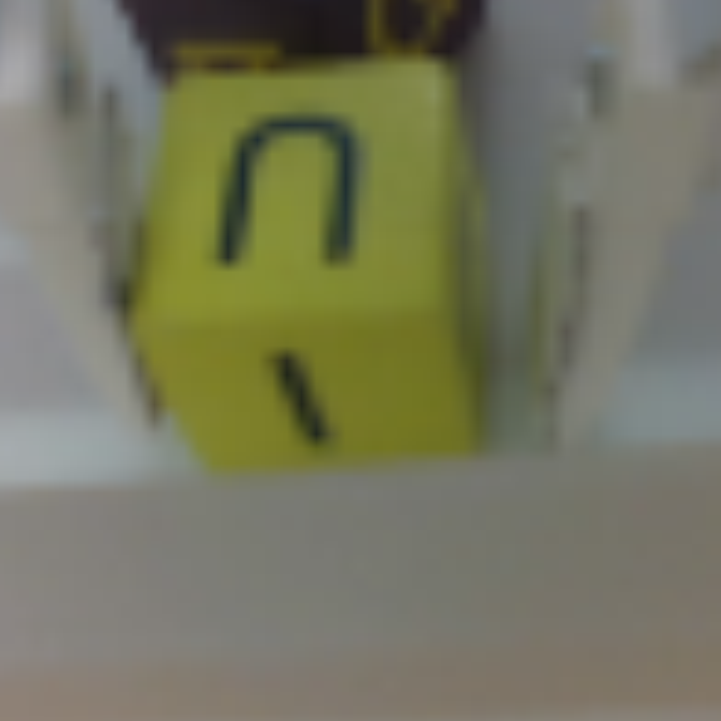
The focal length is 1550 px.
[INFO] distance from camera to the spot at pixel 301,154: 16.2cm
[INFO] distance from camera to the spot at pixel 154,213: 16.3cm
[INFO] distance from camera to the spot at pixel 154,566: 8.4cm
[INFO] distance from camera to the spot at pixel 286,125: 16.6cm
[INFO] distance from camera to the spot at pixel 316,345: 15.5cm
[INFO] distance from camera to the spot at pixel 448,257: 15.6cm
